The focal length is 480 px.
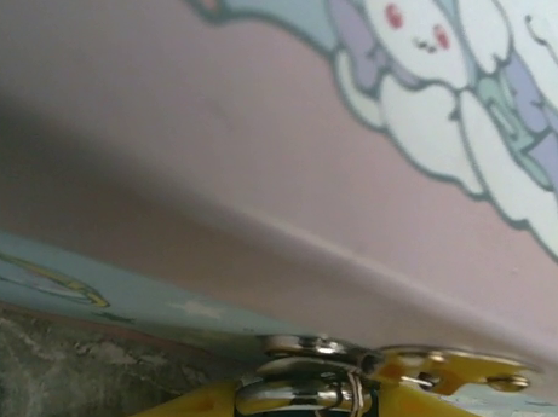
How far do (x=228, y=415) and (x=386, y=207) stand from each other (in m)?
0.047

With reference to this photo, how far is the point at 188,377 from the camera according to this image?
9.7 cm

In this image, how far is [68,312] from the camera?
7.8 cm

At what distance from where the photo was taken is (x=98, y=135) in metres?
0.034

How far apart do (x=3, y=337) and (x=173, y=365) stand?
0.031 m

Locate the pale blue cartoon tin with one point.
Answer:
[268, 123]

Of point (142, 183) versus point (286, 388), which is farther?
point (286, 388)

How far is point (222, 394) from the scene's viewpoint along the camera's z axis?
83 mm

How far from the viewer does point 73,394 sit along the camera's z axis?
84mm

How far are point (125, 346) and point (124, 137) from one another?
0.068 m

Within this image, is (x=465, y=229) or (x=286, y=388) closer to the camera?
(x=465, y=229)

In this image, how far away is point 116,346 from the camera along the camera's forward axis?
0.299ft

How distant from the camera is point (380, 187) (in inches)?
1.86

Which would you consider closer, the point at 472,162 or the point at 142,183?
the point at 142,183

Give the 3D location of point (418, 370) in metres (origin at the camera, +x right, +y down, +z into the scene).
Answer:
(0.021, 0.025, 0.071)

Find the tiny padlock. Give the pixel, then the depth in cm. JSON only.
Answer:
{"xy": [301, 401], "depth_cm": 7.4}

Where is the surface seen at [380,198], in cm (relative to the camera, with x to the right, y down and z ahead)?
(1.0, -0.1, 4.7)

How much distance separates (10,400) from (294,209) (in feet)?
0.222

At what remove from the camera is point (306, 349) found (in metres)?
0.074
